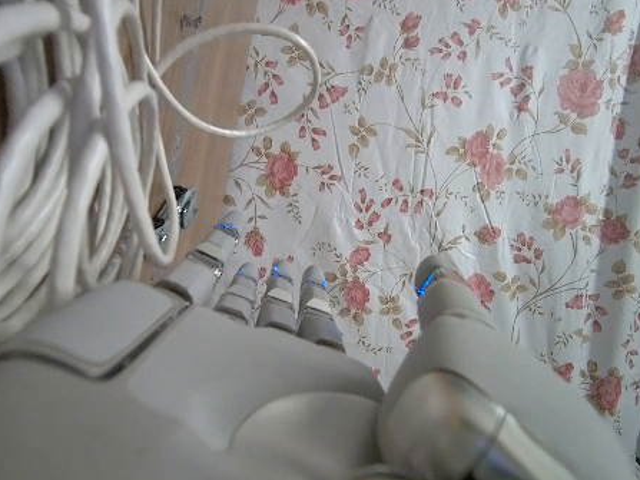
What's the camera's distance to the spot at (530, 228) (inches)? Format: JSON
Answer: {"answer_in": 24.4}
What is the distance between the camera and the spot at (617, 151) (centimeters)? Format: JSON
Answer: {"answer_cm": 66.8}
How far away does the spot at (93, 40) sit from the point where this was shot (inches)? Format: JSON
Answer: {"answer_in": 3.2}
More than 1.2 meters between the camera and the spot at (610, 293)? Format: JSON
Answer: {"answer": false}
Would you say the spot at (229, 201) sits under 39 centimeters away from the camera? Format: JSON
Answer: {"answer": false}
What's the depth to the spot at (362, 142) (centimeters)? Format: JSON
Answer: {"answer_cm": 58.2}
